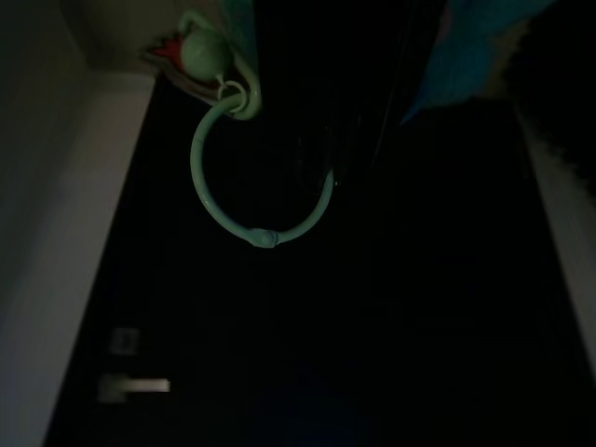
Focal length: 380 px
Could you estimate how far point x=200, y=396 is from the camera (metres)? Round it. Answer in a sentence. The camera is 0.81 m from point x=200, y=396.
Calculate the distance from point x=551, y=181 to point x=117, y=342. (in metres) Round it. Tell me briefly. Somewhere around 1.15 m.
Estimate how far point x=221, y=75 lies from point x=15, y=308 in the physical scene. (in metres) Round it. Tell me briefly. Around 0.98 m, point to point.
